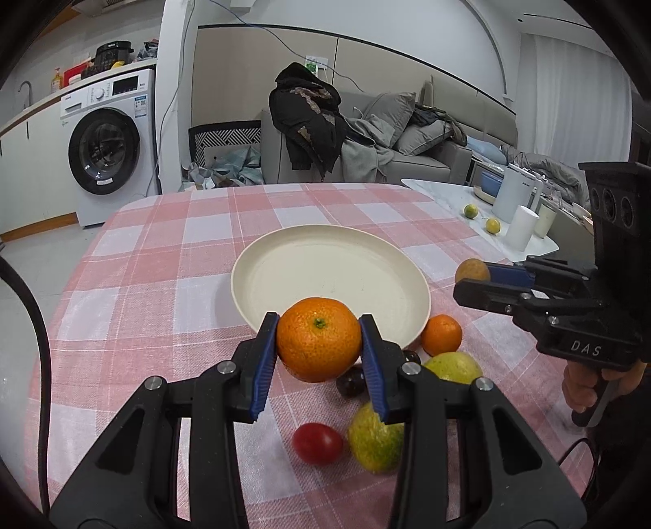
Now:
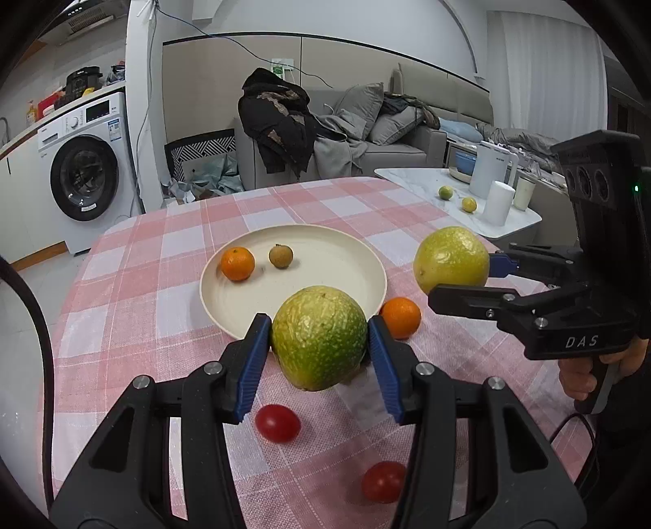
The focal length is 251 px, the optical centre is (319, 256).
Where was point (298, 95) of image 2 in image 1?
[331, 95]
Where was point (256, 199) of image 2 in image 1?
[287, 194]
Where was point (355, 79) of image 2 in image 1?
[387, 86]
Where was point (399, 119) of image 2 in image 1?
[428, 131]
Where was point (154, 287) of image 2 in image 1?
[174, 274]
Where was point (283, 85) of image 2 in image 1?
[317, 83]
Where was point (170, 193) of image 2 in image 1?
[189, 177]
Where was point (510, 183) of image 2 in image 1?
[532, 209]
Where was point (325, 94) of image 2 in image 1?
[356, 97]
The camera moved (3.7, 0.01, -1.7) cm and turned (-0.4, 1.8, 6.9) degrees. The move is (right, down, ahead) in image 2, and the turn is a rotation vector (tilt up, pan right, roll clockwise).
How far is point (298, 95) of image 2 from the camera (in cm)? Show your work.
In image 1: (331, 95)
Lens distortion: too large to triangulate
Depth: about 111.1 cm
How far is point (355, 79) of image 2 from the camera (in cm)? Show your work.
In image 1: (387, 86)
Lens distortion: too large to triangulate
Depth: about 172.3 cm
